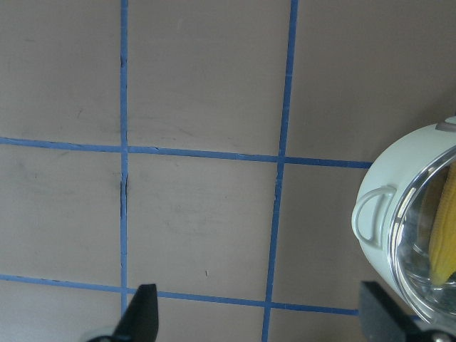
Test item: indicate whether the lid is located left or right of the gripper.
The lid is positioned to the gripper's right.

You're trying to reach the corn at (442,244). Move left or right?
In the photo, the corn at (442,244) is found to the right of the gripper.

Tell me the distance from the camera to the lid.
From where the picture was taken, the lid is about 17.2 in away.

Moving forward 20 in along where it's aimed, does the hand stay short of the corn at (442,244)?
nope

